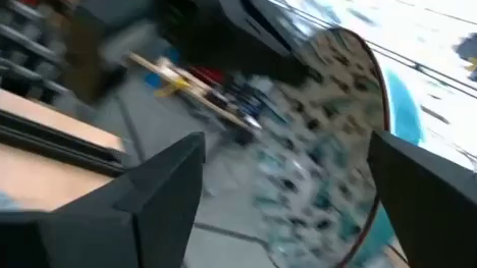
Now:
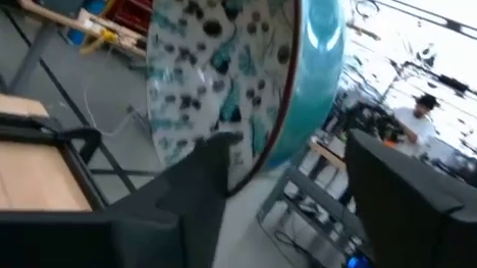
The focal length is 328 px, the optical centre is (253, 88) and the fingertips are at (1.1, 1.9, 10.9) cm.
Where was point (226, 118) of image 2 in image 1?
[320, 205]
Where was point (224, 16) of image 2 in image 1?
[324, 116]
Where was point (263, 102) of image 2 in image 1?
[353, 196]
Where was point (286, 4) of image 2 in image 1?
[378, 114]
